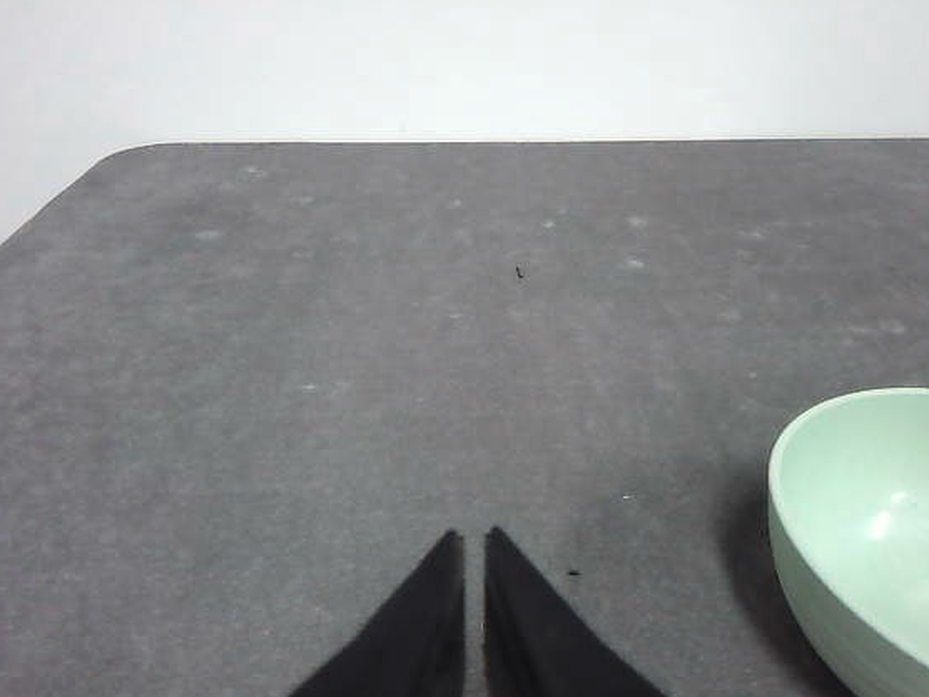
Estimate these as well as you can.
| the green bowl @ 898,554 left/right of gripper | right |
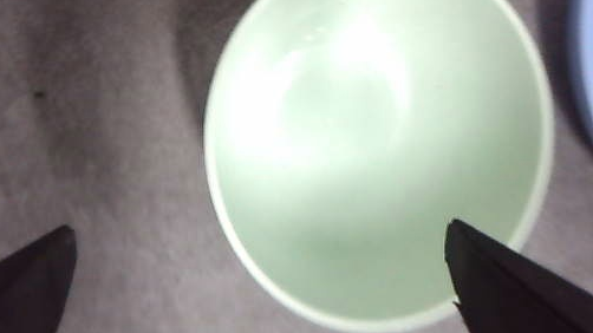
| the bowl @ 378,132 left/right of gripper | right |
